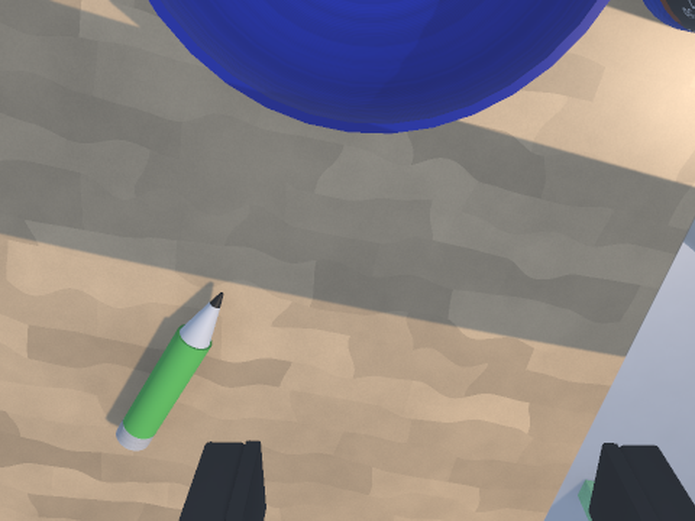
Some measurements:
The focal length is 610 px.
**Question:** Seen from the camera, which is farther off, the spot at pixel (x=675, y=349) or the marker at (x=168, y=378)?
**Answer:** spot at pixel (x=675, y=349)

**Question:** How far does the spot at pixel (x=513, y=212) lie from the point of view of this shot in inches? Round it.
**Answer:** 10

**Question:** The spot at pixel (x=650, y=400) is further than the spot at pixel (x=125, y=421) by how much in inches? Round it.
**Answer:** 46

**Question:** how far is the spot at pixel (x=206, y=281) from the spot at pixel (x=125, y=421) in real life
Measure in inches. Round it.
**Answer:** 3

